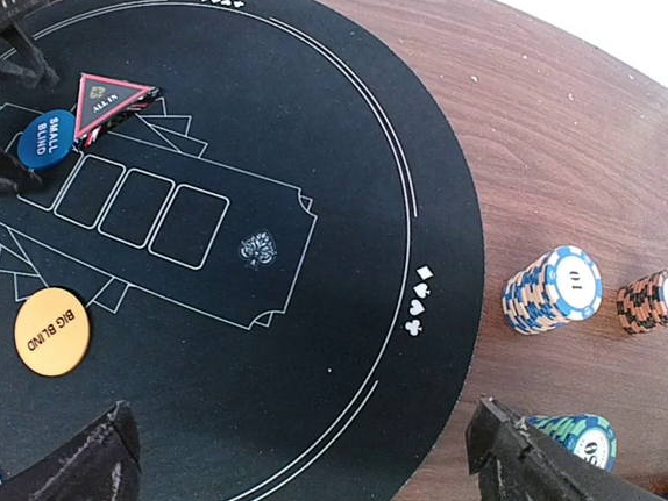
Input: What is the fingertip distance to the orange button? Round it. Tell me briefly.
Output: I estimate 16 cm.
